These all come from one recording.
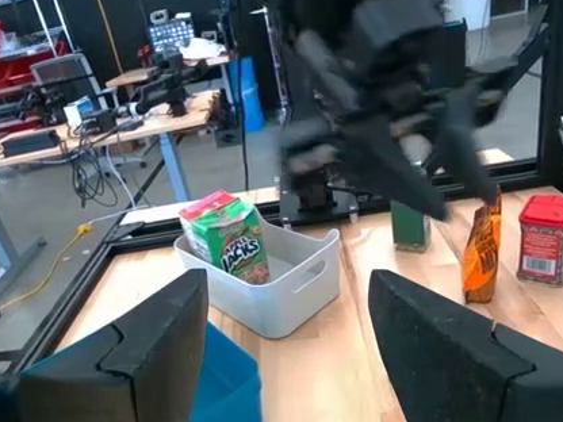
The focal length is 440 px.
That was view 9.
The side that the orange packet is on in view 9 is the right.
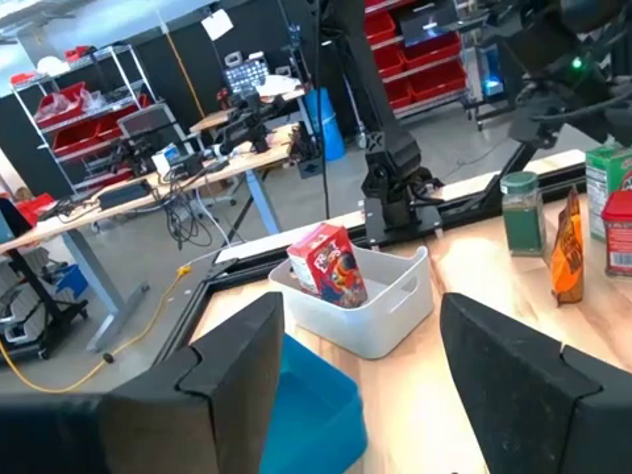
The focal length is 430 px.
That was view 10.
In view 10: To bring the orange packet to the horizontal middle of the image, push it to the left.
